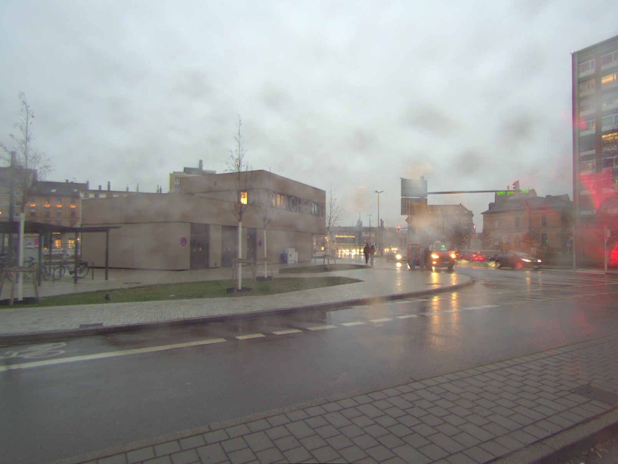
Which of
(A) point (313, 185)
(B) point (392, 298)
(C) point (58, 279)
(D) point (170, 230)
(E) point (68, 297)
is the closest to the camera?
(B) point (392, 298)

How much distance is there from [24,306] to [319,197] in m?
33.8

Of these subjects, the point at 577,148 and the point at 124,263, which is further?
the point at 577,148

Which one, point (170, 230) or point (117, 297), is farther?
point (170, 230)

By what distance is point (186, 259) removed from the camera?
23.7 meters

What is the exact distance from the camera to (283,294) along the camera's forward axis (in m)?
11.2

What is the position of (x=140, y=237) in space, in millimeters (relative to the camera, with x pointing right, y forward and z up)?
(-10775, 24582, -377)

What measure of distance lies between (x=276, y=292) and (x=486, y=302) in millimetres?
5797

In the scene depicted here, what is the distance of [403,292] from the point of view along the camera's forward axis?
11549mm

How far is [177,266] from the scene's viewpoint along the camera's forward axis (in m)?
23.5

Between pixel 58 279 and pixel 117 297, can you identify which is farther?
pixel 58 279

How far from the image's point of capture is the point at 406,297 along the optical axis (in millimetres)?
10449

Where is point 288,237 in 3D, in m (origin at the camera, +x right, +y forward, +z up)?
(-1.89, 35.43, -0.47)

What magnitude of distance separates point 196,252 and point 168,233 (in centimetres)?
244

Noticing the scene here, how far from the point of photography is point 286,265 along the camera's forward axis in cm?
2767

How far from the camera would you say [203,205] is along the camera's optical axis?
82.6 ft

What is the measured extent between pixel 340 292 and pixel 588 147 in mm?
79616

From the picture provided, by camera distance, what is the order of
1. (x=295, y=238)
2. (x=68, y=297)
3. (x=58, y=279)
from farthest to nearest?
(x=295, y=238)
(x=58, y=279)
(x=68, y=297)

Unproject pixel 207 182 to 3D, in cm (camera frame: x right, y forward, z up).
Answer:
(-895, 3384, 417)

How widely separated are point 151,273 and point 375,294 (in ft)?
45.0

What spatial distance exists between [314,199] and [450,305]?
3262cm

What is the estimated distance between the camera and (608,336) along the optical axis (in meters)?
24.2

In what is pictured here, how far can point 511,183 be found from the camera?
27941mm
